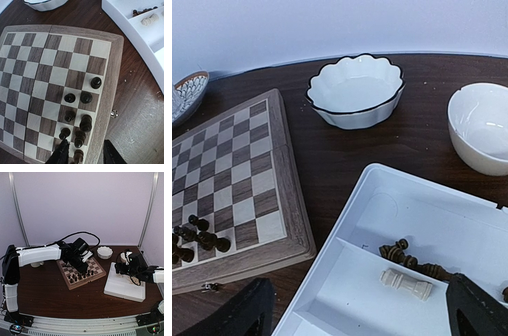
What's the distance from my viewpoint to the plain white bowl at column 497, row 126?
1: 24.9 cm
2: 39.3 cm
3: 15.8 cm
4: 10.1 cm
1
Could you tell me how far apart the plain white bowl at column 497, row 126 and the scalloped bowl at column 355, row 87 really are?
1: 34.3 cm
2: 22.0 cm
2
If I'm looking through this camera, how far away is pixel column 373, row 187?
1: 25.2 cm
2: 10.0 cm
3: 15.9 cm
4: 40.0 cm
1
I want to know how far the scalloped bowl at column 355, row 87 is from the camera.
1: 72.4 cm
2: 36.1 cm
2
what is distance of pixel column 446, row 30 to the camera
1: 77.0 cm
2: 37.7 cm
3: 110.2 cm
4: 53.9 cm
2
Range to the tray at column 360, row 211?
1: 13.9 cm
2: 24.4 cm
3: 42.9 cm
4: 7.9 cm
2
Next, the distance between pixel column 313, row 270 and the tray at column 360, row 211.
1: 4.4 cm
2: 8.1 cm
2
